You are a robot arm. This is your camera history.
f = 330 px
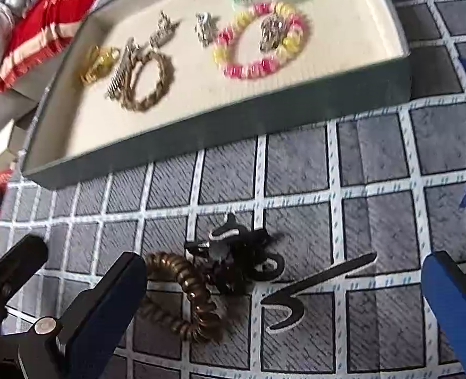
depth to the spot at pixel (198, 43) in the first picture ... 23.6 centimeters.
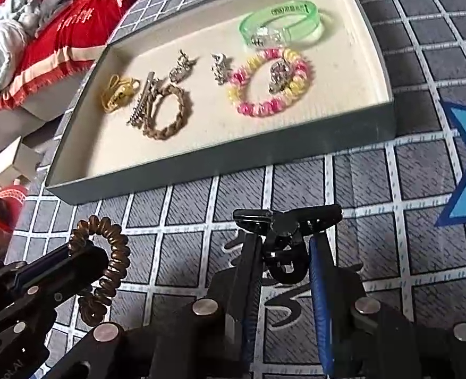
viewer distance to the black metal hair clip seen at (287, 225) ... 12.1 centimeters.
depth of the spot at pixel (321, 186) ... 19.1 centimeters.
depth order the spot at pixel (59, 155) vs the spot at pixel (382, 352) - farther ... The spot at pixel (59, 155).
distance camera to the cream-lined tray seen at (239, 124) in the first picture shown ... 17.0 centimeters.
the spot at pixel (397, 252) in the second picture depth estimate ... 15.3 centimeters.
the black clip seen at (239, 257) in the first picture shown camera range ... 15.3 centimeters.
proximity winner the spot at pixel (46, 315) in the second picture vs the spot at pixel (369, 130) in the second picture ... The spot at pixel (46, 315) in the second picture.
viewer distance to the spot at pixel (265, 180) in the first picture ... 17.0 centimeters.
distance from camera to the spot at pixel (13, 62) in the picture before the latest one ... 104.8 centimeters.
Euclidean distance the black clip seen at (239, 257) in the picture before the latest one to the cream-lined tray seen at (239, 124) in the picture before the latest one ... 6.8 centimeters.
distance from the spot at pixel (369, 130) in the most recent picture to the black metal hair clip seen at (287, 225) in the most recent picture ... 9.4 centimeters.
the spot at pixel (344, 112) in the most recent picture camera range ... 16.5 centimeters.
